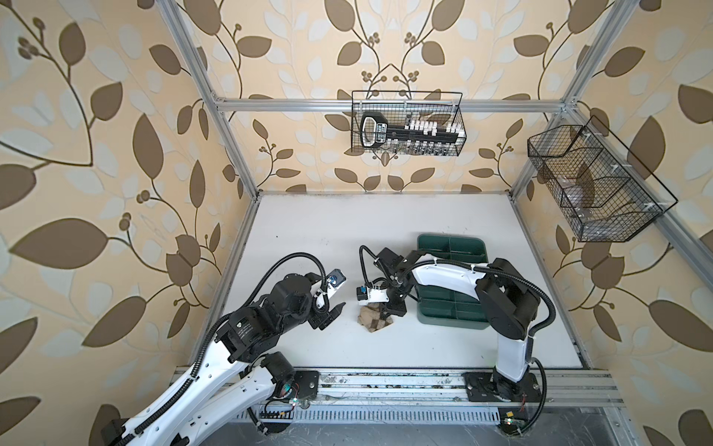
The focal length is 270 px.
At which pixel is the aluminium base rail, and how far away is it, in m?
(343, 396), 0.737 m
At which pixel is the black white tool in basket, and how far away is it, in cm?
(416, 135), 84.0 cm
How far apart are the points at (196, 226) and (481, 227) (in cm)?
103.4
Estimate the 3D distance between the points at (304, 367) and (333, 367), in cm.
8.2
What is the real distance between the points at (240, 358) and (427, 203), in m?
0.94
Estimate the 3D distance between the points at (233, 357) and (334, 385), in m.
0.41
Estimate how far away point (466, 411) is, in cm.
71.8
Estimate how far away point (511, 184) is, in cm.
123.3
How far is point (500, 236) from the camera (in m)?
1.07
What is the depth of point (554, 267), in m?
1.00
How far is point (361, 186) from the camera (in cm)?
124.0
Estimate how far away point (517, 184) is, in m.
1.20
